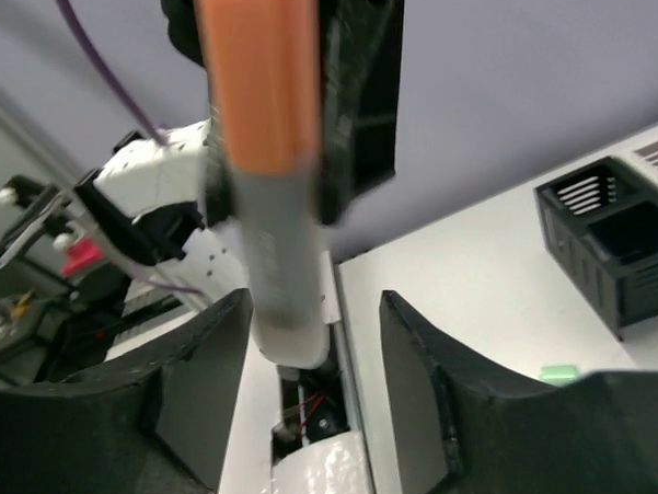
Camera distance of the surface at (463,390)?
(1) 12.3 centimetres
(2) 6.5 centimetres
(2)
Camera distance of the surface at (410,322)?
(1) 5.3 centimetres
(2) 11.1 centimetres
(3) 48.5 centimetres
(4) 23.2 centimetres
(2)
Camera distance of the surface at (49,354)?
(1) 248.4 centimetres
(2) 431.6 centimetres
(1)
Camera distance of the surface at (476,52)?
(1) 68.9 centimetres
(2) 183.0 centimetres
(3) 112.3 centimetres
(1)
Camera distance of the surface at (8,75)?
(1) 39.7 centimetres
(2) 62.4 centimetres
(2)
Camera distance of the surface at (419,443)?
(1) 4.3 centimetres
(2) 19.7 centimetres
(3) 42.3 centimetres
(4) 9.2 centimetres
(4)
